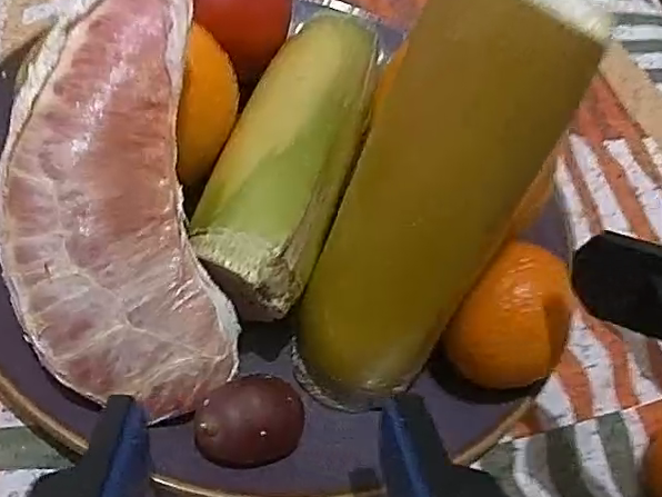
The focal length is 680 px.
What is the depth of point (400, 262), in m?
0.142
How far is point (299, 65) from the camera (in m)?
0.200
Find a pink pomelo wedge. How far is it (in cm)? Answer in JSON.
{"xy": [101, 214], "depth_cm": 14.4}
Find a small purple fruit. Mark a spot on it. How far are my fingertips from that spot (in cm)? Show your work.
Where the fingertips would meet: pixel (268, 418), depth ≈ 13.1 cm
Small purple fruit: pixel (251, 419), depth ≈ 14.6 cm
Ahead = object depth − fingertip depth = 14.6 − 13.1 = 1.5 cm
Right of the fingertips ≈ -0.4 cm
Down from the fingertips ≈ 0.4 cm
Total distance = √(ahead² + right² + down²) = √(1.5² + (-0.4)² + 0.4²) = 1.6 cm
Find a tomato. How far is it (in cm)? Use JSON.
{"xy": [237, 2], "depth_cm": 20.9}
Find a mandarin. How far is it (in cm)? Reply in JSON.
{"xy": [509, 314], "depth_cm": 15.4}
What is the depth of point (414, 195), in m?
0.133
